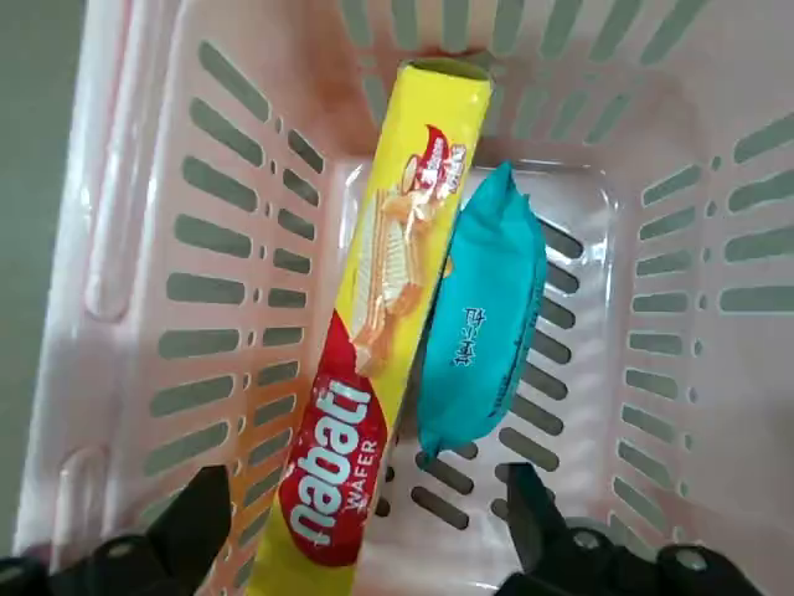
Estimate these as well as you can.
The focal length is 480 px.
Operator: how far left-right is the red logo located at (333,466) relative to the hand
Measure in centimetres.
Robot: left by 1.3 cm
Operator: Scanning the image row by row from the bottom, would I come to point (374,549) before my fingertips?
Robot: yes
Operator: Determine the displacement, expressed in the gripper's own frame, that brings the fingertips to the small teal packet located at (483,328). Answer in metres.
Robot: right by 0.044 m; up by 0.037 m; forward by 0.051 m
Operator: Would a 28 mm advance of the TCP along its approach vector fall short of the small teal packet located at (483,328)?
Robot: yes
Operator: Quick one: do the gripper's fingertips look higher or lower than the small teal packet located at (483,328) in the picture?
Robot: lower
